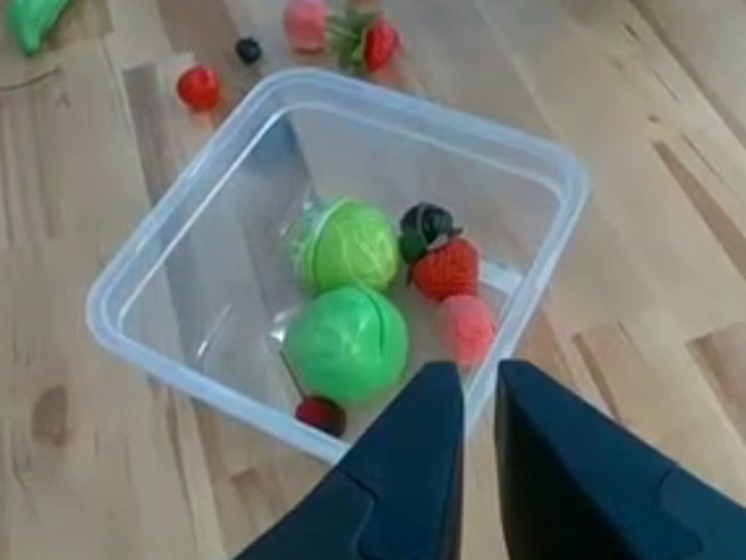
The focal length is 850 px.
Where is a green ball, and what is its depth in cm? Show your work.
Location: (349, 338)
Endpoints: (294, 372), (401, 318)
Apparent size = sqrt((401 - 294)^2 + (372 - 318)^2) = 120 px
Real size: about 5.2 cm
Depth = focal length * real size / apparent size = 850 * 5.2 / 120 = 36.8 cm
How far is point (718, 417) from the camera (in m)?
0.37
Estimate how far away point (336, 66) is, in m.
0.52
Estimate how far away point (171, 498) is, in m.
0.37
